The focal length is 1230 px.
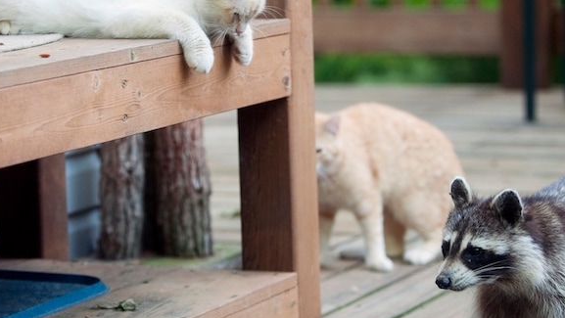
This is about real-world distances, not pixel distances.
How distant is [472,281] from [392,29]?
18.1 feet

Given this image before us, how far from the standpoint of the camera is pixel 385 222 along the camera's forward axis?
14.8 feet

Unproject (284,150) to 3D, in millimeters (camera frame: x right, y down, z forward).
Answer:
(5, -24, 3323)

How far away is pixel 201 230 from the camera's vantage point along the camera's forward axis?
14.3 feet

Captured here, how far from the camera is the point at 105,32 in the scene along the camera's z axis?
2.97m

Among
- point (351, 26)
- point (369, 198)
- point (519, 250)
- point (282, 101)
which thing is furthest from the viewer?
point (351, 26)

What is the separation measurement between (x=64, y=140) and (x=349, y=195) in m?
1.82

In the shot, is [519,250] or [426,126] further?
[426,126]

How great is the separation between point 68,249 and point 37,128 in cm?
158

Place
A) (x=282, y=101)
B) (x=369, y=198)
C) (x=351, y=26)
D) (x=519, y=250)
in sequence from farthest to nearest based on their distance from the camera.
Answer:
(x=351, y=26) → (x=369, y=198) → (x=282, y=101) → (x=519, y=250)

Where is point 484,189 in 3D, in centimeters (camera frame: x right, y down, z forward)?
(85, 13, 516)

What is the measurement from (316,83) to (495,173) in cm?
400

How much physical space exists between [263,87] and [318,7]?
17.2 ft

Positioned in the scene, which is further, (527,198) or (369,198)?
(369,198)

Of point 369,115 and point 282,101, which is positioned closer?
point 282,101

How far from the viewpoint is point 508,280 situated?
2.82 meters

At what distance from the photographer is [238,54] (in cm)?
306

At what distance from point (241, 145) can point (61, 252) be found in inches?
35.0

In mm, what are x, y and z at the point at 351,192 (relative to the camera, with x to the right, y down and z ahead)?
(235, 114, 4209)

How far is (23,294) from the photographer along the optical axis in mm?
3210

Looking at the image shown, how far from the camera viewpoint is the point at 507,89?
26.2 feet

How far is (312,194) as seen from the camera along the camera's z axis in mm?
3425

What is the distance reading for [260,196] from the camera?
3.40 meters
